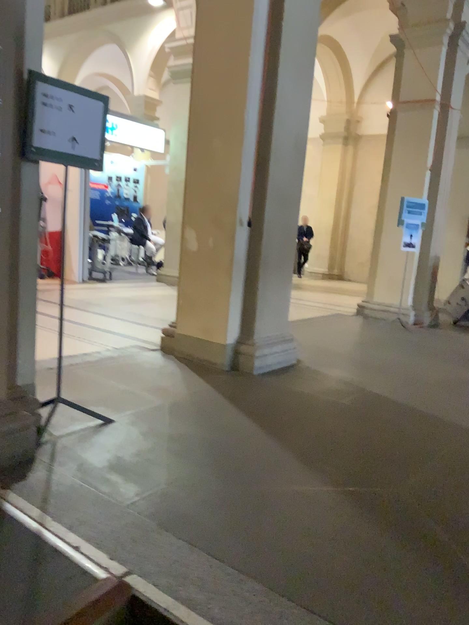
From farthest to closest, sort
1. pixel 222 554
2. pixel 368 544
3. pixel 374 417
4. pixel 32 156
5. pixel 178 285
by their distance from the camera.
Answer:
pixel 178 285
pixel 374 417
pixel 32 156
pixel 368 544
pixel 222 554

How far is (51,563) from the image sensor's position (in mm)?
1742

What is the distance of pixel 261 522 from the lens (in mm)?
2094

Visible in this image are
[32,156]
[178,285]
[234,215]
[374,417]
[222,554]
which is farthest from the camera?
[178,285]

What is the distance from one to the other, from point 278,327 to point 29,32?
297 cm

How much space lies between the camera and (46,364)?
3.85 m

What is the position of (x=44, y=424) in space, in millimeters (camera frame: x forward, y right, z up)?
(2820, -1041, -621)

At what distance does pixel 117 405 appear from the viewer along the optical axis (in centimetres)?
329

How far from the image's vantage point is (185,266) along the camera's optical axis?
4.48 metres

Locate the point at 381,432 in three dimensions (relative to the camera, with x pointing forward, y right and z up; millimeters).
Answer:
(3201, 898, -750)

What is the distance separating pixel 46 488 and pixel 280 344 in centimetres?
277

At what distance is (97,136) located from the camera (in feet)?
9.17

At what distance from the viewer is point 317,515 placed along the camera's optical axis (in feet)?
7.18

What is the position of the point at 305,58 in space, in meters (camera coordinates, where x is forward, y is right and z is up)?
(4.14, 0.56, 2.01)

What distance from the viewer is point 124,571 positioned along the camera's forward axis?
5.64 ft

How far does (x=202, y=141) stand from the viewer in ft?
14.1

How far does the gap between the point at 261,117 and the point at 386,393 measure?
7.84 feet

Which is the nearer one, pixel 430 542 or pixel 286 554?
pixel 286 554

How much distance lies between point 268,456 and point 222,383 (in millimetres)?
1329

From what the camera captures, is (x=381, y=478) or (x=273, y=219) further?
(x=273, y=219)

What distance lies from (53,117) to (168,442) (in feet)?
5.80

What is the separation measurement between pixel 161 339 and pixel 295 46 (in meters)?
2.71
